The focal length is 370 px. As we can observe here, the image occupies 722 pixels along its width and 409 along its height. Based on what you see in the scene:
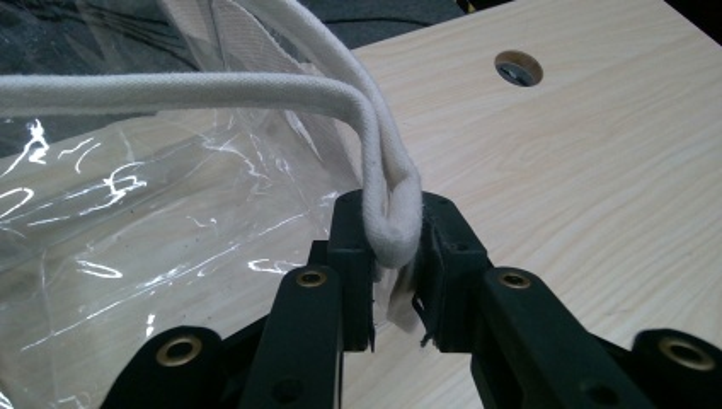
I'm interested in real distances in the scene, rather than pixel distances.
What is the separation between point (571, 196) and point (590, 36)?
21.5 cm

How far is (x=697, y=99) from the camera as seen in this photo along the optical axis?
37.2 centimetres

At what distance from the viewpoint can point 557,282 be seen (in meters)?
0.271

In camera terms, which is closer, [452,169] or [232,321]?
[232,321]

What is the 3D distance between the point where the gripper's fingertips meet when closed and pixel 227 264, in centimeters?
17.4

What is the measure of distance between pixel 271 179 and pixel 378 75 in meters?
0.148

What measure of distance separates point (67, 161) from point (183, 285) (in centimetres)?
13.4

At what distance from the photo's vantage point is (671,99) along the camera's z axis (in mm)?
369

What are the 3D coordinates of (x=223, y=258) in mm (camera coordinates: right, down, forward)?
(-94, 37, 253)

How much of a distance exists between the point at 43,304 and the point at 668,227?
459 mm

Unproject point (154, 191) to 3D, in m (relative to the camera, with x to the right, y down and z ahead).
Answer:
(-0.150, -0.009, 0.266)

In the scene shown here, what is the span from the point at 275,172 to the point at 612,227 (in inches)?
10.71

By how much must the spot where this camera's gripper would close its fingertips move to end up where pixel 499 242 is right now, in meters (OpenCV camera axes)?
(0.096, 0.022, 0.168)

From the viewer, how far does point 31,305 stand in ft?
0.752

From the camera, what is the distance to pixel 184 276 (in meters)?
0.246

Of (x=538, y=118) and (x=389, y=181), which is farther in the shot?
(x=538, y=118)

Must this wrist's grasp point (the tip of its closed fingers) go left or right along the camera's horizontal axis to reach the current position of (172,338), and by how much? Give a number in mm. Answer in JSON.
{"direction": "left", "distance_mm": 41}

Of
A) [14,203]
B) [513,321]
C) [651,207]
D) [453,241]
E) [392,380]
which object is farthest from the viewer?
[651,207]

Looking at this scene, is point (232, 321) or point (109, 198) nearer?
point (232, 321)

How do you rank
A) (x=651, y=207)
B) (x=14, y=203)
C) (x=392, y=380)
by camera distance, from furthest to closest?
(x=651, y=207) > (x=14, y=203) > (x=392, y=380)

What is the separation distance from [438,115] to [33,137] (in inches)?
12.70

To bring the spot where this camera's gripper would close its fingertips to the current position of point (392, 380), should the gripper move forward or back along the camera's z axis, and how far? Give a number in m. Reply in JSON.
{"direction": "forward", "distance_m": 0.118}

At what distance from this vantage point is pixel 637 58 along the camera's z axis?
1.288 ft

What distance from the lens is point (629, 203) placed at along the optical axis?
308mm

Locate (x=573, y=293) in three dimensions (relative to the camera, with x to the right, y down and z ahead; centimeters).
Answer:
(15.4, 6.5, 26.8)

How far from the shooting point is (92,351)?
223 mm

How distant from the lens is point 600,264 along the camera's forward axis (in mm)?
280
